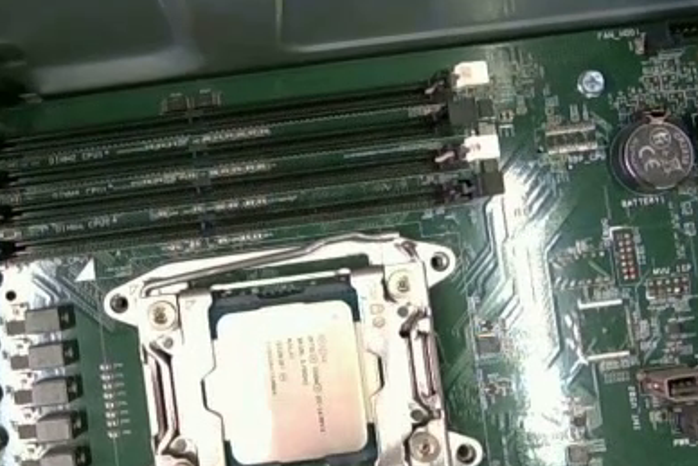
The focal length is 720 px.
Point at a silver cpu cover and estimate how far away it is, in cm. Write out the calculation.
Position in the image: (290, 358)
Edge pixels: (147, 397), (436, 359)
Size in the image = sqrt((436 - 147)^2 + (397 - 359)^2) = 291 px
Actual size ≈ 8.3 cm
Distance from the camera = focal length * actual size / size in the image = 720 * 8.3 / 291 = 20.5 cm
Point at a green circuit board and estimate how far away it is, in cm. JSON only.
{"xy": [589, 281], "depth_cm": 20.7}
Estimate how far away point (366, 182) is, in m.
0.207
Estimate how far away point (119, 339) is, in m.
0.208
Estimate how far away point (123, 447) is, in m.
0.206
